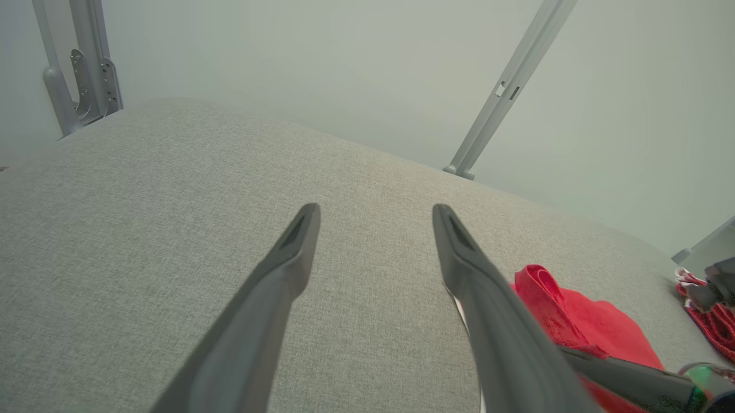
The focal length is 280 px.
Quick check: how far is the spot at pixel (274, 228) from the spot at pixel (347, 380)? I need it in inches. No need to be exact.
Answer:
Roughly 6 in
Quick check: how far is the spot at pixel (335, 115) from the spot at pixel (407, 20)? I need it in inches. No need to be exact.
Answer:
Roughly 11 in
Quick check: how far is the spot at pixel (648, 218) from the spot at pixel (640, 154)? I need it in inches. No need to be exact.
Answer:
Roughly 11 in
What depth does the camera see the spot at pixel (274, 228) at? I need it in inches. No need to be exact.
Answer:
Roughly 11 in
